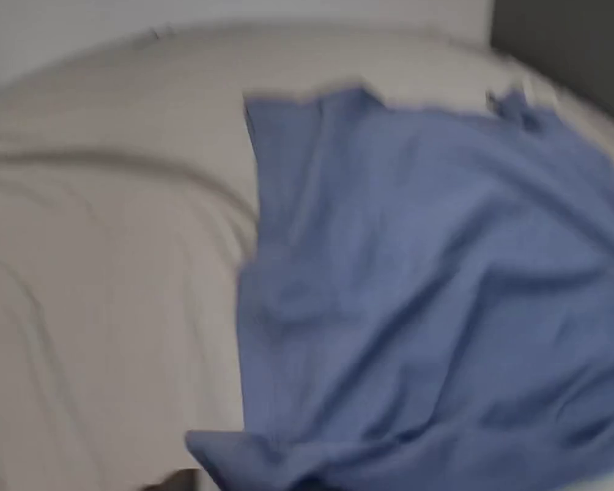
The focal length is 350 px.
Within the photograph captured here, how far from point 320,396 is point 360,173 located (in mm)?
232

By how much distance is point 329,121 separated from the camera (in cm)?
42.5

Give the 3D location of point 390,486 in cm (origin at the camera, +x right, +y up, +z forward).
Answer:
(4.5, -11.0, 13.5)

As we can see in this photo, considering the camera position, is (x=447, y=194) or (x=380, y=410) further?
(x=447, y=194)

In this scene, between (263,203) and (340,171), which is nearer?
(263,203)

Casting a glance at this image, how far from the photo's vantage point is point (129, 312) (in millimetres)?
211

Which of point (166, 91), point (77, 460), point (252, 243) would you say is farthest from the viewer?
point (166, 91)

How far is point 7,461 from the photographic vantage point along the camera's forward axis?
12.5 centimetres

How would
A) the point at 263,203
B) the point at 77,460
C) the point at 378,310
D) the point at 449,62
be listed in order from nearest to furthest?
the point at 77,460
the point at 378,310
the point at 263,203
the point at 449,62

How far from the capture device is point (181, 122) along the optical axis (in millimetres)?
432

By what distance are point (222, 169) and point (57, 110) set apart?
19.64 inches

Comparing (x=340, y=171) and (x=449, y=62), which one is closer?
(x=340, y=171)

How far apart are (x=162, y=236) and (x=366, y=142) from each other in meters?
0.250

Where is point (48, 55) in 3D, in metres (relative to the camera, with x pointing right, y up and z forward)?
(-0.898, 0.792, 0.962)

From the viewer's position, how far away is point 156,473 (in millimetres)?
139

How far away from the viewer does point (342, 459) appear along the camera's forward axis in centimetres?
14.2

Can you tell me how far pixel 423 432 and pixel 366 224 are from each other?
0.168 metres

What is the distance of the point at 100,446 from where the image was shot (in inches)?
5.68

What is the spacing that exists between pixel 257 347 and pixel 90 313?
12.5cm

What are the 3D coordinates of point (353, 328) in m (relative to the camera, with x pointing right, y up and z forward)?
(0.029, -0.049, 0.204)

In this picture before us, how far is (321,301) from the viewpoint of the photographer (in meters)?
0.221

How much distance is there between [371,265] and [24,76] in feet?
4.923

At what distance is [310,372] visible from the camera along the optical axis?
183 mm
